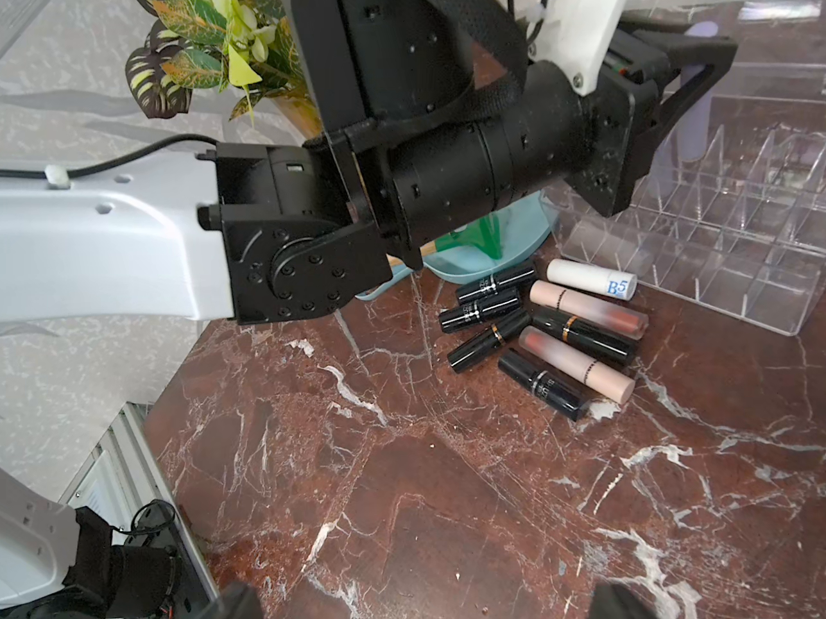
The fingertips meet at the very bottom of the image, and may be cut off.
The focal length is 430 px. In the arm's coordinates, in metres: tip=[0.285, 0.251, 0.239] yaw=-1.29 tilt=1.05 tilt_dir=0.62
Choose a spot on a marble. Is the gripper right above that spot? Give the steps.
Marble: pixel (487, 532)
Going straight down, the gripper lands at: (609, 605)
Error right in the picture ≈ -0.080 m
Error up in the picture ≈ 0.045 m
Picture right, in the arm's axes = (cos(yaw), sin(yaw)) = (cos(-1.29), sin(-1.29)) = (0.277, -0.961)
Picture up, in the arm's axes = (-sin(yaw), cos(yaw)) = (0.961, 0.277)
Move = error right × picture right + error up × picture up = -0.080 × (0.277, -0.961) + 0.045 × (0.961, 0.277) = (0.021, 0.089) m
Target = tip + move = (0.285, 0.251) + (0.021, 0.089) = (0.306, 0.340) m
Length of the move = √(0.021² + 0.089²) = 0.091 m
Lined up (within 0.02 m)? 0.091 ≥ 0.02, so no
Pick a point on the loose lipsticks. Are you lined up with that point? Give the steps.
Loose lipsticks: pixel (551, 324)
Going straight down, the gripper lands at: (609, 605)
Error right in the picture ≈ -0.007 m
Error up in the picture ≈ 0.184 m
Picture right, in the arm's axes = (cos(yaw), sin(yaw)) = (cos(-1.29), sin(-1.29)) = (0.277, -0.961)
Picture up, in the arm's axes = (-sin(yaw), cos(yaw)) = (0.961, 0.277)
Move = error right × picture right + error up × picture up = -0.007 × (0.277, -0.961) + 0.184 × (0.961, 0.277) = (0.175, 0.058) m
Target = tip + move = (0.285, 0.251) + (0.175, 0.058) = (0.460, 0.309) m
Length of the move = √(0.175² + 0.058²) = 0.184 m
Lined up (within 0.02 m)? 0.184 ≥ 0.02, so no
